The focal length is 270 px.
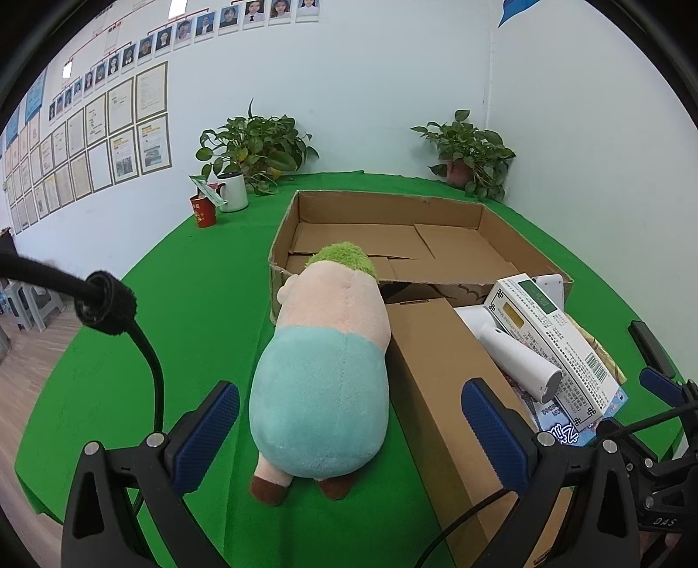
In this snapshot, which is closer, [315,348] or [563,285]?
[315,348]

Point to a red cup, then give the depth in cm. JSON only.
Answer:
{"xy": [204, 214], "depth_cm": 62.6}

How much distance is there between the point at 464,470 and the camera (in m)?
0.13

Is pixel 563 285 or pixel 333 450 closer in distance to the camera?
pixel 333 450

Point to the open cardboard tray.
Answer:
(301,209)

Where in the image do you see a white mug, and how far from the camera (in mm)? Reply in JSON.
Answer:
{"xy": [233, 192], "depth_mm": 699}

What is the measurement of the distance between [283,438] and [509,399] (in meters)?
0.17

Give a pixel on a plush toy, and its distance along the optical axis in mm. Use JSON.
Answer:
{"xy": [325, 371], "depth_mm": 152}

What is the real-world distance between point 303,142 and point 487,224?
875 mm

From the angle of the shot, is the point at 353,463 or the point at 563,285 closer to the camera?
the point at 353,463

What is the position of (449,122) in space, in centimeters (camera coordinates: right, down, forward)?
(51.6, -88.4, 105.1)

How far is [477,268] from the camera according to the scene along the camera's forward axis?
46.0 cm

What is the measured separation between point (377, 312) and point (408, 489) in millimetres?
158

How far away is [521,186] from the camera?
0.83 metres

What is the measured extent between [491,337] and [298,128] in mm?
1220

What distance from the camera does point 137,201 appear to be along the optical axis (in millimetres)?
1128

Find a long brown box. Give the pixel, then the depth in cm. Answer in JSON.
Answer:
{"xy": [440, 375], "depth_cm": 19.9}

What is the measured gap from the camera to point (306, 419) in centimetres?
13.3

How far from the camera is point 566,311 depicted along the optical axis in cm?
38.4

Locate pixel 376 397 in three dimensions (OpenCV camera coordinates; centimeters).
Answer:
(1.9, 6.2, 15.7)

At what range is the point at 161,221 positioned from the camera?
1.24 metres

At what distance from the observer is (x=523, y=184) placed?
82.4 cm
